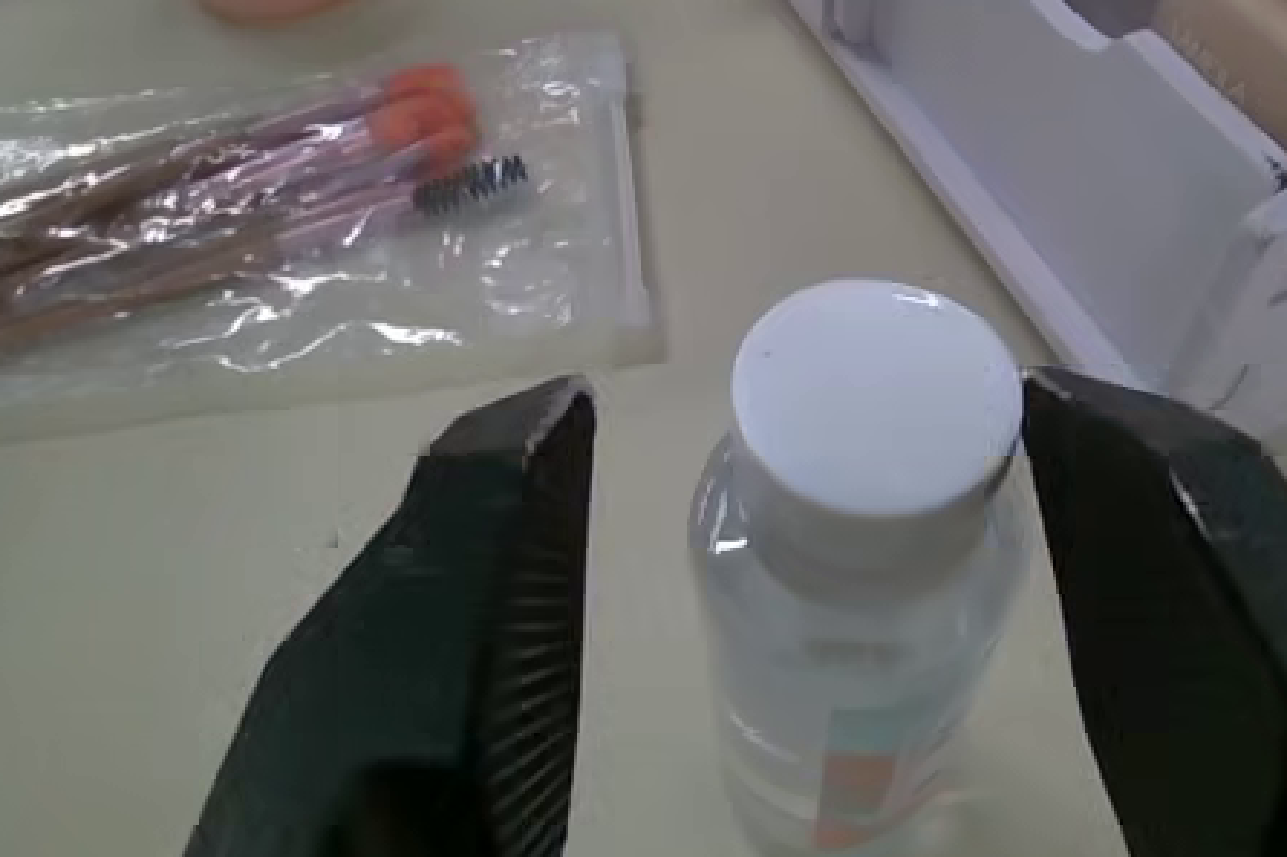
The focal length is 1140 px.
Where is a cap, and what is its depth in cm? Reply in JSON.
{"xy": [875, 396], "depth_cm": 9.3}
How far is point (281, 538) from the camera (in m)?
0.202
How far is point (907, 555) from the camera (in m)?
0.094
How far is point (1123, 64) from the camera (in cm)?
16.8
